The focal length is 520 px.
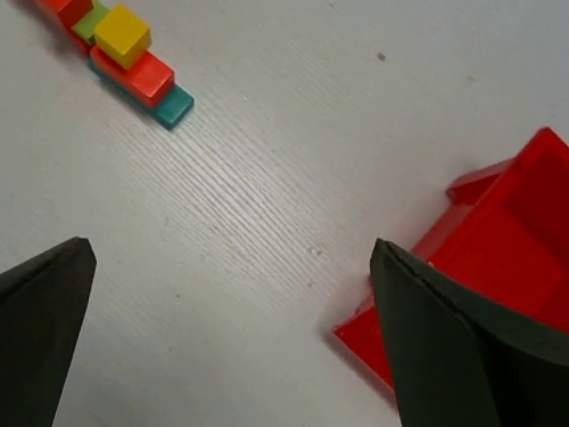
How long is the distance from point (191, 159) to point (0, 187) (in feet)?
0.42

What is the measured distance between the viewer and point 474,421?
8.7 cm

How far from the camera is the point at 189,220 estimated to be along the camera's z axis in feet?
1.17

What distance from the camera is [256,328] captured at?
1.167 feet

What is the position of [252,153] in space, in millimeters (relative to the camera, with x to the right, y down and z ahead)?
(-23, -43, 370)

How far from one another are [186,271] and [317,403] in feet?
0.41

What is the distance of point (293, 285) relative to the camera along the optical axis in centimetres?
36.4

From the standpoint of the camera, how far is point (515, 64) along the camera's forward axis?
418mm

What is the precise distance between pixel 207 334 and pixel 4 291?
0.26 meters

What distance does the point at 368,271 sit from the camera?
14.77 inches

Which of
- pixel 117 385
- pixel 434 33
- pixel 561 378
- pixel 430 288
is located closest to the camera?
pixel 561 378

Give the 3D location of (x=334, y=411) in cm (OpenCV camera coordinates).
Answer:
(3.4, 13.4, 35.9)

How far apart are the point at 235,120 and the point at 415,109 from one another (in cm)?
13.8

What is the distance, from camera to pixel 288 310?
36.1cm

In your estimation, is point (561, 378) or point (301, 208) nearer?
point (561, 378)

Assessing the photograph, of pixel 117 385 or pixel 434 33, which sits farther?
pixel 434 33

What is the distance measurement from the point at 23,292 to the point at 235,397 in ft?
0.87

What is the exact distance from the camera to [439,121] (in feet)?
1.31

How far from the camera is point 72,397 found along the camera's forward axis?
32.8cm

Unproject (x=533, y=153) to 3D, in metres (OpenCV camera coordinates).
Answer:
(0.152, -0.037, 0.323)

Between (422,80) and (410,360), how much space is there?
1.056 feet

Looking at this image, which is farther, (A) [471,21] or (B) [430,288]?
(A) [471,21]

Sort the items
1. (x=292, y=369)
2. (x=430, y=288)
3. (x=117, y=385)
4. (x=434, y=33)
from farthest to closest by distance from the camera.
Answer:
(x=434, y=33), (x=292, y=369), (x=117, y=385), (x=430, y=288)
